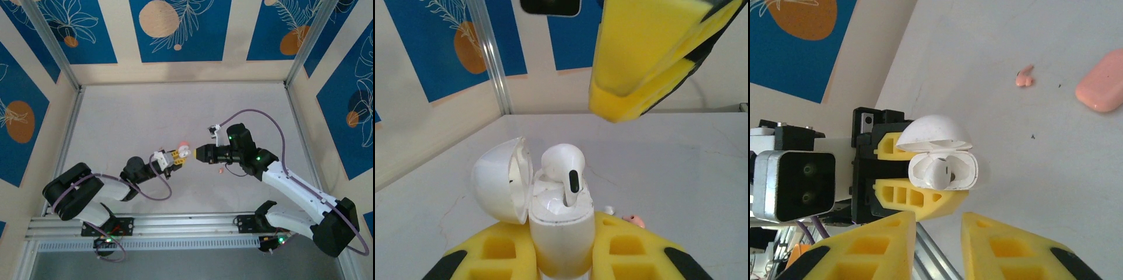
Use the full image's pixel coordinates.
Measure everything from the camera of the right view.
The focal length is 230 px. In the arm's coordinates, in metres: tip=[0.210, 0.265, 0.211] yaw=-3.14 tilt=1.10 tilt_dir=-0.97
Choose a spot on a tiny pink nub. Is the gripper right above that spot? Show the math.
Tiny pink nub: at (1024, 76)
Where the gripper would land: (1090, 224)
Error right in the image: about -0.037 m
Error up in the image: about 0.185 m
Image right, in the arm's axes = (cos(yaw), sin(yaw)) = (cos(-3.14), sin(-3.14)) = (-1.000, -0.002)
Image up, in the arm's axes = (-sin(yaw), cos(yaw)) = (0.002, -1.000)
Move = error right * image right + error up * image up = -0.037 * (-1.000, -0.002) + 0.185 * (0.002, -1.000) = (0.037, -0.185) m
Goal = tip + move = (0.210, 0.265) + (0.037, -0.185) = (0.247, 0.080) m
Distance to move = sqrt(0.037^2 + (-0.185)^2) = 0.189 m
Lined up (within 0.02 m)? 0.189 >= 0.02, so no
